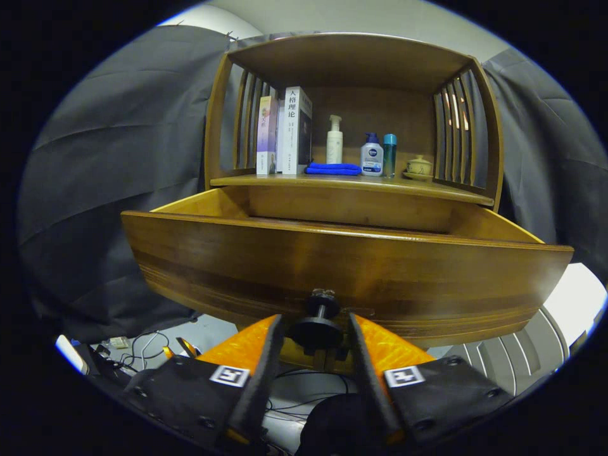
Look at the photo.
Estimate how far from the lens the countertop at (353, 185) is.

Approximately 0.31 m.

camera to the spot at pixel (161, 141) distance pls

Approximately 0.70 m.

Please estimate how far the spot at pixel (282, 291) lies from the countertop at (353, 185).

Approximately 0.22 m.

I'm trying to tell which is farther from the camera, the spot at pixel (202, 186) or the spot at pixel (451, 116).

The spot at pixel (202, 186).

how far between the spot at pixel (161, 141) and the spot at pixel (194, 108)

Approximately 0.25 m.

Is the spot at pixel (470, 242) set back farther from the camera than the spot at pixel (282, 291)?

No.

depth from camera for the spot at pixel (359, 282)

Approximately 0.14 m.

